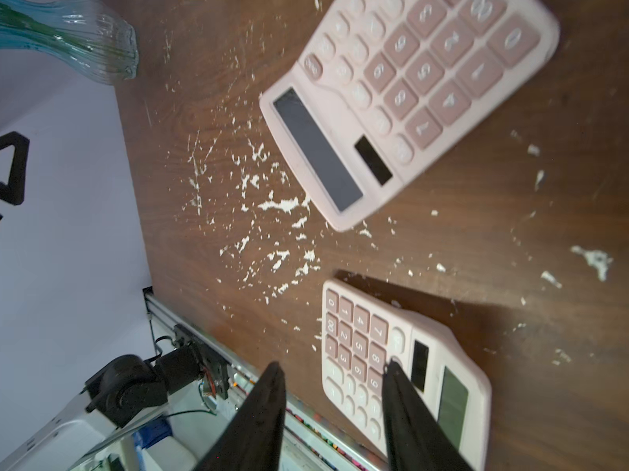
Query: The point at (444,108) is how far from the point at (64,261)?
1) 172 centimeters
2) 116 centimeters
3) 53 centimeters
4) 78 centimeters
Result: 4)
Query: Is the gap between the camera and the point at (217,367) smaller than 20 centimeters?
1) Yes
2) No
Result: 2)
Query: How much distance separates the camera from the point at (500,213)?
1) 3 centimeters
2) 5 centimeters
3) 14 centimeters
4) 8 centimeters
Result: 3)
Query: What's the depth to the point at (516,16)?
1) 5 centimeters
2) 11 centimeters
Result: 2)
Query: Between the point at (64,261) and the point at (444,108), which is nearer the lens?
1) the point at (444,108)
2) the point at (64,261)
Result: 1)
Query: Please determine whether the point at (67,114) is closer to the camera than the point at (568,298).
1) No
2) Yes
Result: 1)
